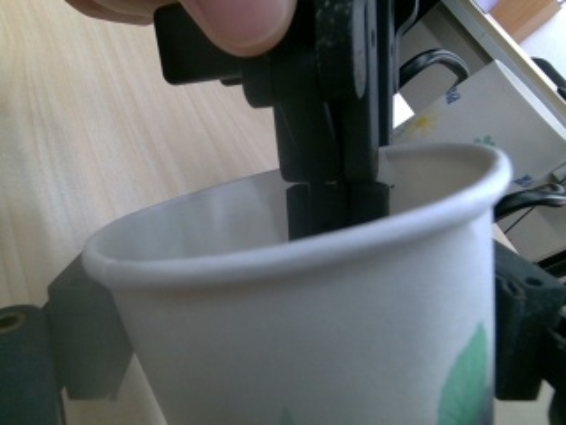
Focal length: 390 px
Input: What's the distance to the spot at pixel <163, 131> from the camera position?
Output: 23.5 centimetres
Input: how far away is the spot at pixel <542, 87> from the camera in this shot
Output: 135.6 centimetres
Input: Could you figure out which of the spot at pixel <414, 29> and the spot at pixel <331, 78> is farther away?
Output: the spot at pixel <414, 29>
